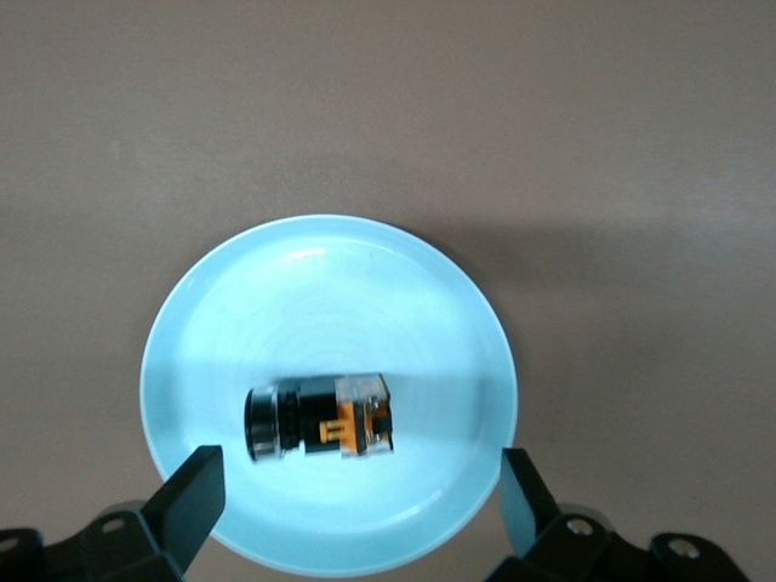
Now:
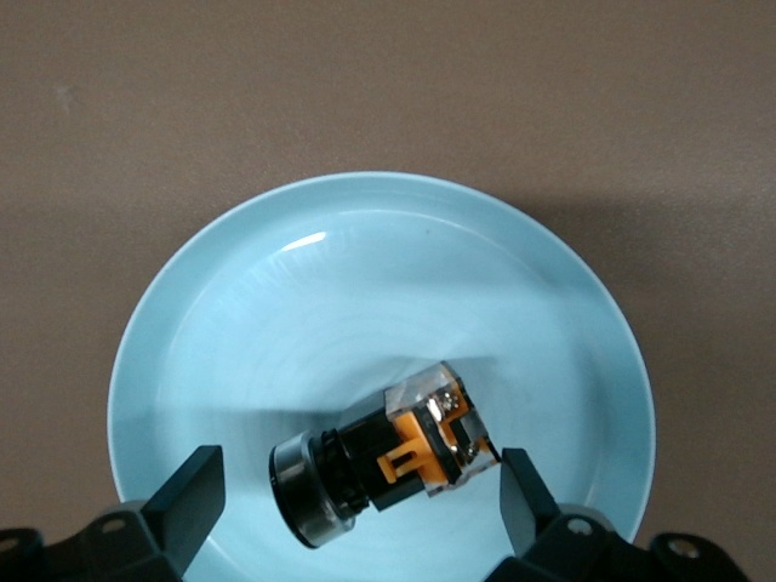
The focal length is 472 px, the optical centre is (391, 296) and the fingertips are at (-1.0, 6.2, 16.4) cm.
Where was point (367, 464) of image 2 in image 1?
[311, 423]
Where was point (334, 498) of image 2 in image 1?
[281, 436]
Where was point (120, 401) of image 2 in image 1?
[150, 358]
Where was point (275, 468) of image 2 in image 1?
[251, 403]
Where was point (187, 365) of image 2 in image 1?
[197, 341]
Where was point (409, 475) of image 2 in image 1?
[334, 441]
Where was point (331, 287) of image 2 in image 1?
[302, 291]
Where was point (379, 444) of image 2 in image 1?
[324, 413]
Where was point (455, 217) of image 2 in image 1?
[390, 246]
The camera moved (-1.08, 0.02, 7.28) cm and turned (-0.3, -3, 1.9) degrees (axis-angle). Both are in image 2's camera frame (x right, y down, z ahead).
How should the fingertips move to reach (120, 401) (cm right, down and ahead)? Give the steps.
Match in image 1: (150, 358)
Lens distortion: small
Corrected for the turn = (150, 358) rotated by (0.3, 3, -1.9) degrees = (183, 361)
Disparity in x = 183 - 120 = 63 px
Pixels from centre = 183 - 391 = -208 px
Depth = (focal length × move right - pixels from centre × move ahead) / disparity = (472 × (-1.08) - (-208) × 7.28) / 63 = (-509.76 - (-1514.24)) / 63 = 1004.48 / 63 = 15.9 cm
Right of the camera = (x - centre x) × depth / focal length = (120 - 391) × 15.9 / 472 = -9.1 cm
Down from the camera = (y - centre y) × depth / focal length = (401 - 296) × 15.9 / 472 = 3.5 cm
From the fingertips = (right, down, depth) - fingertips = (-9.1, 3.5, 15.9) - (-1.0, 6.2, 16.4) = (-8.1, -2.7, -0.5) cm
Would the fingertips close on that exact spot? no
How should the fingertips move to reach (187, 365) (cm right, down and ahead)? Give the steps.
Match in image 1: (197, 341)
Lens distortion: small
Corrected for the turn = (197, 341) rotated by (0.3, 3, -1.9) degrees = (227, 344)
Disparity in x = 227 - 187 = 40 px
Pixels from centre = 227 - 391 = -164 px
Depth = (focal length × move right - pixels from centre × move ahead) / disparity = (472 × (-1.08) - (-164) × 7.28) / 40 = (-509.76 - (-1193.92)) / 40 = 684.16 / 40 = 17.1 cm
Right of the camera = (x - centre x) × depth / focal length = (187 - 391) × 17.1 / 472 = -7.4 cm
Down from the camera = (y - centre y) × depth / focal length = (365 - 296) × 17.1 / 472 = 2.5 cm
From the fingertips = (right, down, depth) - fingertips = (-7.4, 2.5, 17.1) - (-1.0, 6.2, 16.4) = (-6.4, -3.7, 0.7) cm
Would the fingertips close on that exact spot? no
